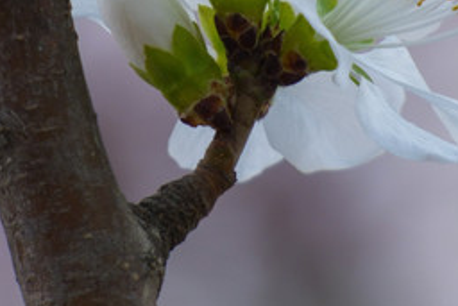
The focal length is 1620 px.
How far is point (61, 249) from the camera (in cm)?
12.9
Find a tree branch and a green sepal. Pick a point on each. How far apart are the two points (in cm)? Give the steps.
Tree branch: at (210, 169), depth: about 14.1 cm
Green sepal: at (181, 68), depth: about 14.7 cm
Difference in the image plane: about 0.9 cm
Depth difference = 14.7 - 14.1 = 0.6 cm
Straight-line distance = sqrt(difference in the image plane^2 + depth difference^2) = sqrt(0.9^2 + 0.6^2) = 1.1 cm
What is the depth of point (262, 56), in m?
0.149
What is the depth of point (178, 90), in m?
0.147
